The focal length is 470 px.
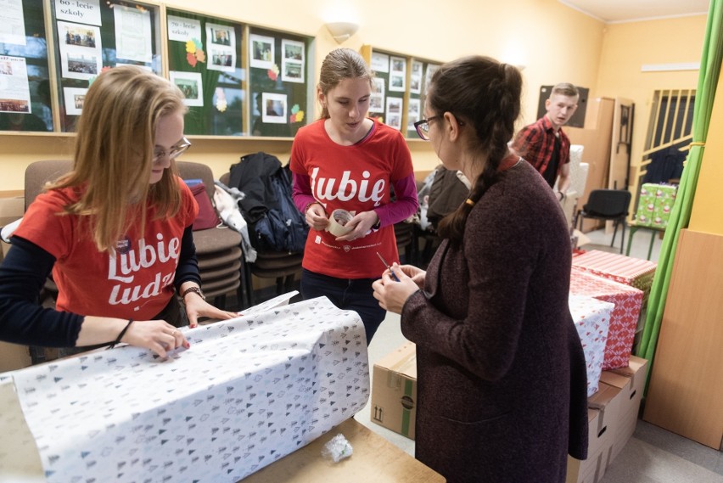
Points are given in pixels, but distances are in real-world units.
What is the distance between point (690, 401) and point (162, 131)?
2.53 metres

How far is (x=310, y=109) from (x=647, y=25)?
6169mm

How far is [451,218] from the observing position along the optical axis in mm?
903

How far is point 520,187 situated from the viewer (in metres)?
0.82

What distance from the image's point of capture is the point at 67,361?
0.79 m

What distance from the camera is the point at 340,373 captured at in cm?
98

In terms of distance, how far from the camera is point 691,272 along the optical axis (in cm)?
213

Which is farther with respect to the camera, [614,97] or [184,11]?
[614,97]

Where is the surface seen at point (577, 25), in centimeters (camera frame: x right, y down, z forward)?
(308, -307, 665)

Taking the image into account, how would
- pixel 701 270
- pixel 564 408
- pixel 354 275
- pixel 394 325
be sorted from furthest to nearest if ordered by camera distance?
pixel 394 325 > pixel 701 270 > pixel 354 275 > pixel 564 408

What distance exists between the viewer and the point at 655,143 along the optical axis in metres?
7.16

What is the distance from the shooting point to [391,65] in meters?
4.16

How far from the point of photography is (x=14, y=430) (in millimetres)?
745

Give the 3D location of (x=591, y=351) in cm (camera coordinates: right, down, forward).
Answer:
(85, 40, 171)

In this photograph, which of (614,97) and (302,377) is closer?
(302,377)

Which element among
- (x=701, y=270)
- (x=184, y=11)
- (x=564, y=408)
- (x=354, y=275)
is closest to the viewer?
(x=564, y=408)

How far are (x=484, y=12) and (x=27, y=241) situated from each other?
17.3 ft

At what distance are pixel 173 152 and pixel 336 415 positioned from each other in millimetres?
672

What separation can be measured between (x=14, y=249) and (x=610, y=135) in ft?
24.3

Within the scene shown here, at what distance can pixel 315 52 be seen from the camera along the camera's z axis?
3527 mm

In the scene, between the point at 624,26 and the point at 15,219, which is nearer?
the point at 15,219

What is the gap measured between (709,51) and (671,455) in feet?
5.86

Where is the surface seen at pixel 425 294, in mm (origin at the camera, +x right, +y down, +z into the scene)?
(134, 110, 976)
